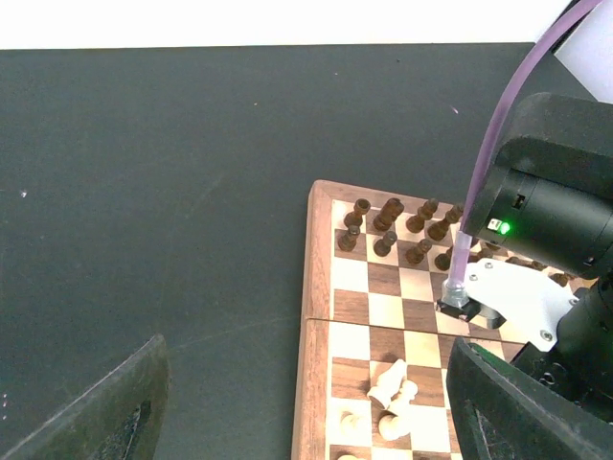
Depth to the spot at (313, 75), please.
49.5 centimetres

The spot at (218, 157) is how far from the camera?
39.2 centimetres

In the actual world, the spot at (290, 257) is how far from the spot at (313, 75)?
27.3 centimetres

From the camera, how far is the spot at (352, 97)?
48.9 centimetres

Which is nearer in depth, the spot at (290, 257) or the spot at (141, 412)?
The spot at (141, 412)

Relative to the camera, is the spot at (416, 82) farther off than the spot at (486, 378)?
Yes

Please give distance of the spot at (486, 378) from the spot at (141, 412).
7.4 centimetres

